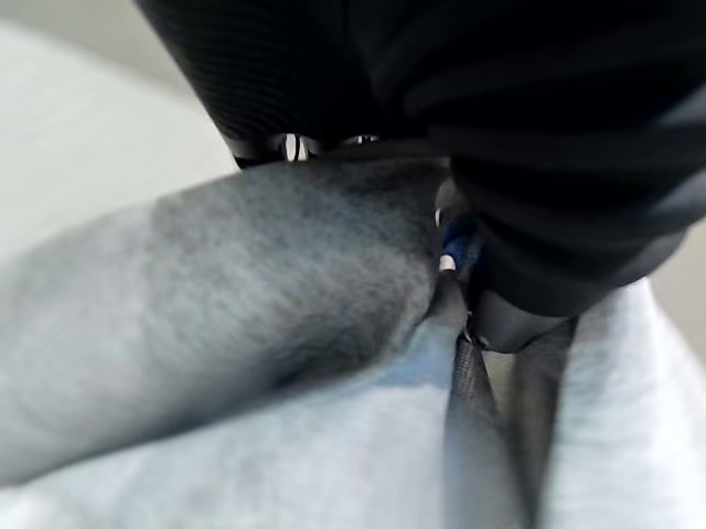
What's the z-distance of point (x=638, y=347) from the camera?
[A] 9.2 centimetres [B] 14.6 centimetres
A
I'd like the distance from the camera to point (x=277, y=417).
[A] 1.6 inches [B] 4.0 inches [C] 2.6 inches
B
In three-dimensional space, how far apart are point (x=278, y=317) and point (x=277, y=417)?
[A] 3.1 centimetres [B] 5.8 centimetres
A
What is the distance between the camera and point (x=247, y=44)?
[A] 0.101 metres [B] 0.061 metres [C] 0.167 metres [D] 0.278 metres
B
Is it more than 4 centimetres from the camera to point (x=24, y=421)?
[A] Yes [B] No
A
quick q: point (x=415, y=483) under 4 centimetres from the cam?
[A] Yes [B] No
B
